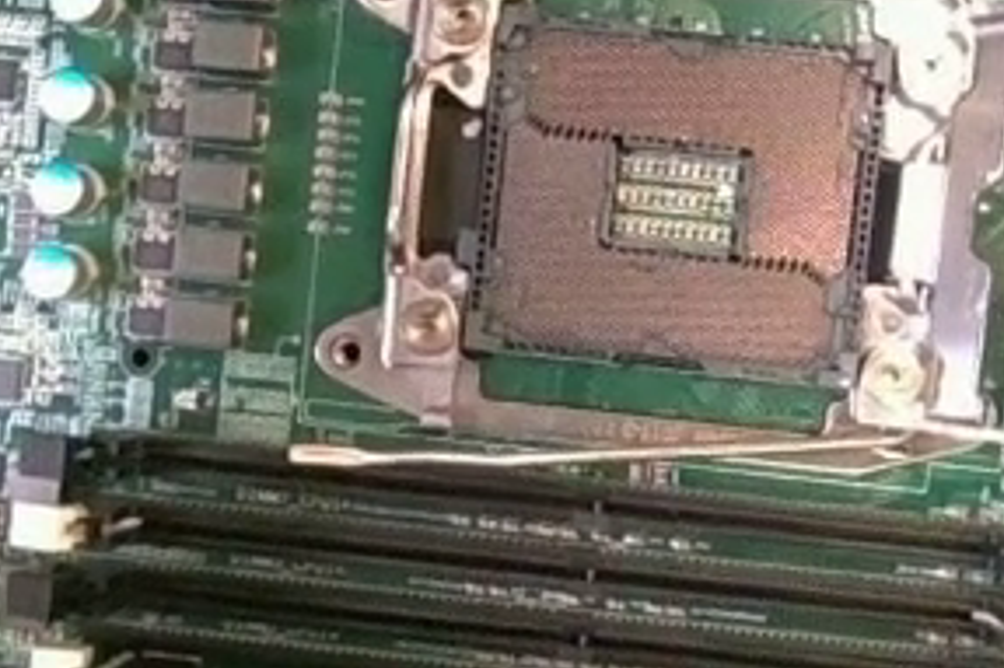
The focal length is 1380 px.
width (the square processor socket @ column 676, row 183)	59 millimetres.
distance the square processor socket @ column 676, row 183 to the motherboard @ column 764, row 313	24 millimetres.
